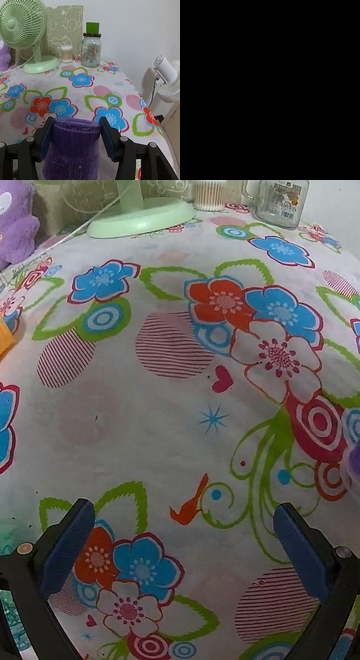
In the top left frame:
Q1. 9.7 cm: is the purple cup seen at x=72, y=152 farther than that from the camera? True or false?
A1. false

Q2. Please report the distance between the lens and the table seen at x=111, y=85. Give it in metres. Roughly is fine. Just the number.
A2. 0.32

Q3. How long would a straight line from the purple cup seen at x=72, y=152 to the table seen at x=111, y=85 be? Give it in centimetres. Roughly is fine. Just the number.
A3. 27

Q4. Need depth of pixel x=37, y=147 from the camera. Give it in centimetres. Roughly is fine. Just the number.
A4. 6

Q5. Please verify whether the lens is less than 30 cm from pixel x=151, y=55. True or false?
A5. false

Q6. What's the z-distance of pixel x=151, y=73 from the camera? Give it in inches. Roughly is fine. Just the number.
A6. 26

